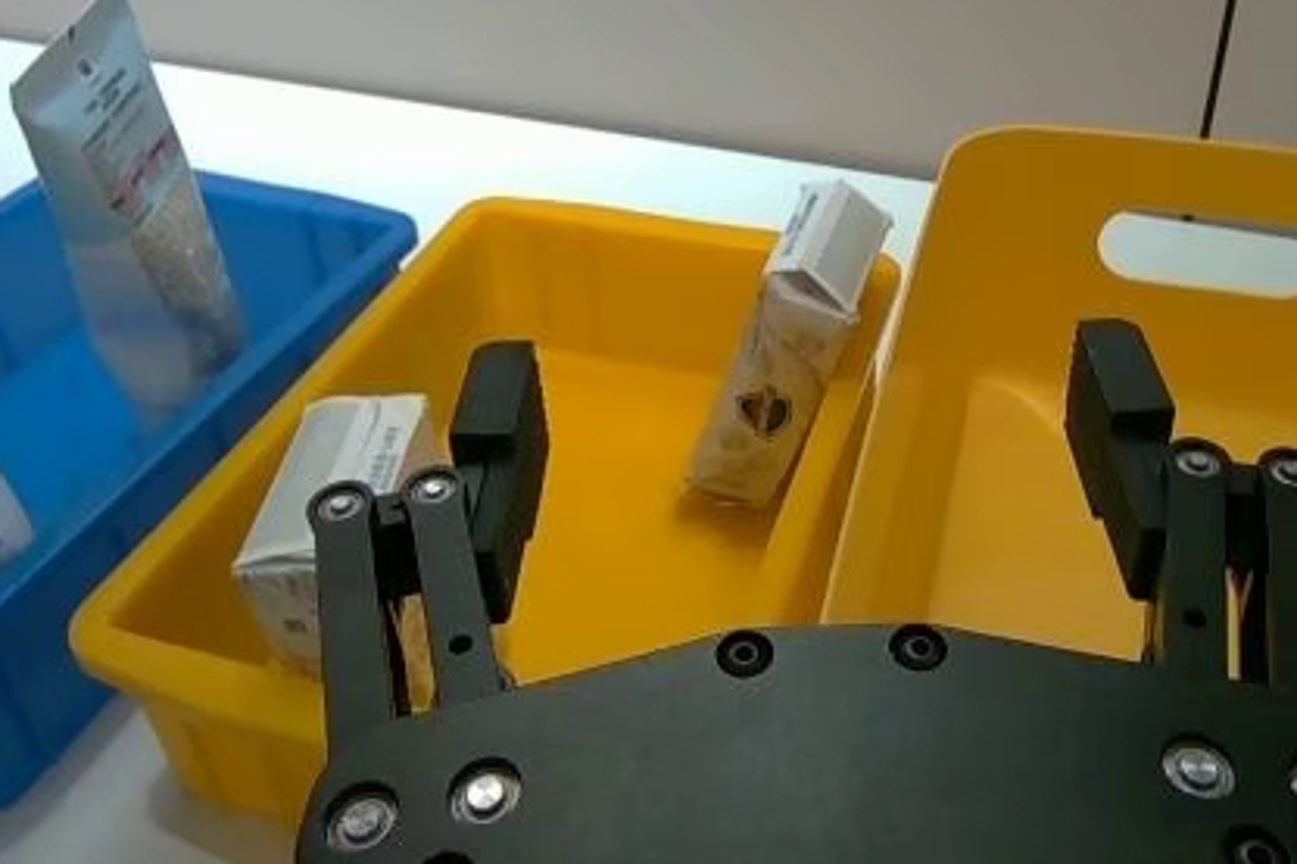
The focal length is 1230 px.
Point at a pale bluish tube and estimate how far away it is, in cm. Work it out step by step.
Location: (129, 169)
Edge pixels: (57, 229), (199, 181)
Apparent span = √((199 − 57)² + (229 − 181)²) = 150 px
Real span ≈ 5.1 cm
Distance from the camera = focal length × real span / apparent span = 1230 × 5.1 / 150 = 41.8 cm
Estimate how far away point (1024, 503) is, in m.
0.45
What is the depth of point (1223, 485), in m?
0.15
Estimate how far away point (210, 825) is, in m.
0.35
